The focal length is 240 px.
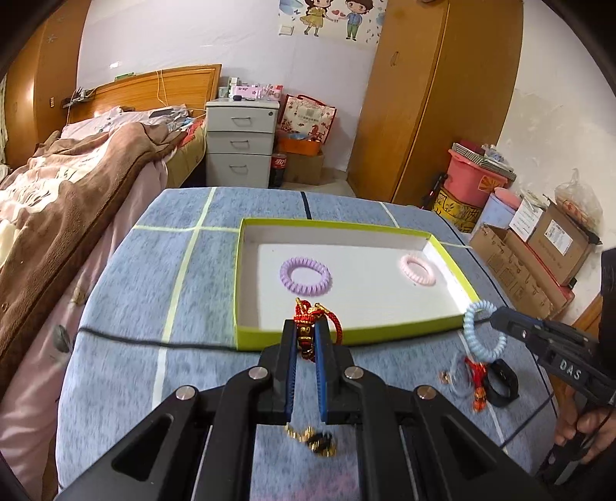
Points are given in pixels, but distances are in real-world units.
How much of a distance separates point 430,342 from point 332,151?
1.76 metres

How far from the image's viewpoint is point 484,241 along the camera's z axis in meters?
0.64

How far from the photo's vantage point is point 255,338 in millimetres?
171

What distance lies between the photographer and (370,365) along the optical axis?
0.629 feet

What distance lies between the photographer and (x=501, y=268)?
567mm

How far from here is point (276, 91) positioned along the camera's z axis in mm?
1221

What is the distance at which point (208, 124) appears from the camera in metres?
1.04

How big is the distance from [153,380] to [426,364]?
0.25 metres

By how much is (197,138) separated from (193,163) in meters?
0.15

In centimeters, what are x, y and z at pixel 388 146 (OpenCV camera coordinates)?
(45.3, -64.1, 110.9)

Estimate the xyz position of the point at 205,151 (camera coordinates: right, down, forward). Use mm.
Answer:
(-552, -634, 1126)

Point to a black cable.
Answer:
[153, 342]

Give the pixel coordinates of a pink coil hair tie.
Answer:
[418, 270]

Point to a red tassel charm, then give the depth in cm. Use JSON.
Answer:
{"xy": [476, 380], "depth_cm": 17.7}

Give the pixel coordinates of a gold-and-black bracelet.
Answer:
(314, 437)

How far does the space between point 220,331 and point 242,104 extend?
123.9cm

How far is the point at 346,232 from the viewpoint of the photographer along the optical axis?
1.001 ft

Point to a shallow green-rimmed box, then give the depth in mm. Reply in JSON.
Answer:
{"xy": [246, 285], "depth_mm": 234}

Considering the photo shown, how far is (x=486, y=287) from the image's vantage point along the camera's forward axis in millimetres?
309

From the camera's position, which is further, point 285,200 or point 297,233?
point 285,200

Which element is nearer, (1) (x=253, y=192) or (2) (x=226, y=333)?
(2) (x=226, y=333)

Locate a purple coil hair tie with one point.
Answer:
(305, 276)
